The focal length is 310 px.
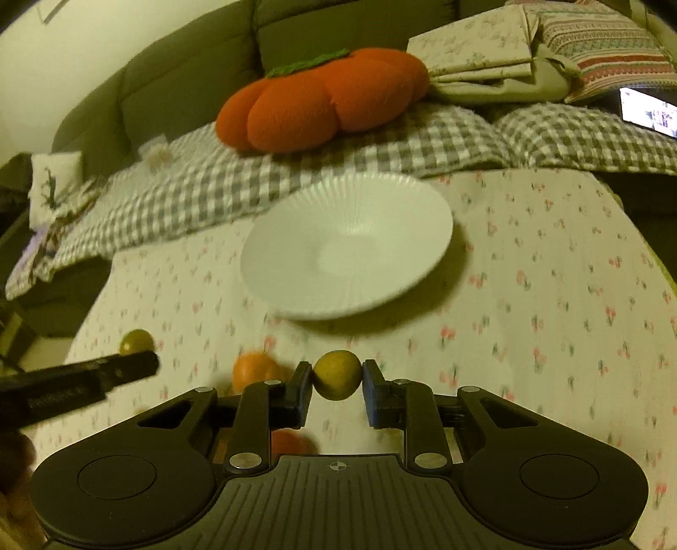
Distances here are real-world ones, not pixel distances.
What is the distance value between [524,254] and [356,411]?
0.700 feet

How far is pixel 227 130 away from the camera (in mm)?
413

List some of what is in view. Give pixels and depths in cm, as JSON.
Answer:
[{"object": "plate", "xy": [339, 224], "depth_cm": 35.6}, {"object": "orange fruit", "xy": [254, 372], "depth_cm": 22.4}]

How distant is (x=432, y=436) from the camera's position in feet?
0.22

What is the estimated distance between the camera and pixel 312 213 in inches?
14.20

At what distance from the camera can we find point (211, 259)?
1.303ft

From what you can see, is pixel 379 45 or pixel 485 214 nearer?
pixel 485 214

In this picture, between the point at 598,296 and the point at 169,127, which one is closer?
the point at 598,296

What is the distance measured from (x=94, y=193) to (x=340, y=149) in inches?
34.98

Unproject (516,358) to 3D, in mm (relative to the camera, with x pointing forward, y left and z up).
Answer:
(205, -131, -49)

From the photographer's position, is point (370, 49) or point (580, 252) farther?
point (370, 49)

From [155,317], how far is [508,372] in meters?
0.39

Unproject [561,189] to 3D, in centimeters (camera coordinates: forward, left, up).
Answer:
(29.9, -26.8, 12.4)

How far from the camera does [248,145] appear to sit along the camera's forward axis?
0.43m

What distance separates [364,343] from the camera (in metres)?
0.25

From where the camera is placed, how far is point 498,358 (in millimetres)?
210

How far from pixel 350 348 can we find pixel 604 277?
0.25 meters

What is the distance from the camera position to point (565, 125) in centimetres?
33.4
